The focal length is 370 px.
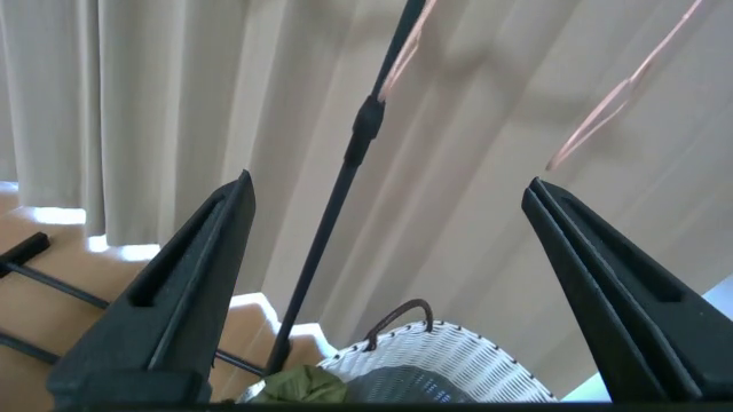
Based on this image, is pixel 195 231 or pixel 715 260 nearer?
pixel 195 231

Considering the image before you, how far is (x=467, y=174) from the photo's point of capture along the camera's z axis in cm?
84.3

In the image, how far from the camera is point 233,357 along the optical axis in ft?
3.059

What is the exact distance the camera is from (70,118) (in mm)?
868

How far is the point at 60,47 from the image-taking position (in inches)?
30.41

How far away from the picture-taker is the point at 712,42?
2.119 ft

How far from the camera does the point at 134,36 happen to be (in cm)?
73.3

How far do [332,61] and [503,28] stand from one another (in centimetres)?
32.1

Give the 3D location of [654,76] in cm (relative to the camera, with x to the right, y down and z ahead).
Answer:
(53.9, -24.5, 68.7)

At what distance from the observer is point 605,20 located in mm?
647

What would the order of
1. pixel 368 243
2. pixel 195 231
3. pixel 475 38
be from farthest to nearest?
pixel 368 243
pixel 475 38
pixel 195 231

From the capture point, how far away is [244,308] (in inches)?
41.38

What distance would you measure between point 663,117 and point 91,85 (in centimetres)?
120.8

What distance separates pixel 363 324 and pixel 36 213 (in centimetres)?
96.7

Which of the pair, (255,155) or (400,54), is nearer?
(400,54)

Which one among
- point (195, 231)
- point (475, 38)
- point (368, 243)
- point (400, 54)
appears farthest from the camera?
point (368, 243)

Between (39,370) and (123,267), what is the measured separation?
11.41 inches

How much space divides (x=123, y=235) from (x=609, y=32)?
1.245 m

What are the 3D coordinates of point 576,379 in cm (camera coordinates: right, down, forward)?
(51.4, 41.9, 89.9)

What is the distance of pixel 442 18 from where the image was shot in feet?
2.203

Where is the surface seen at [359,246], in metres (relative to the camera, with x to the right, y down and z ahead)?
(-0.015, 0.104, 0.991)

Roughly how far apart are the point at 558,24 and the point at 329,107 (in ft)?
1.478

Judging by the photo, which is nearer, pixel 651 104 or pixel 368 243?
pixel 651 104
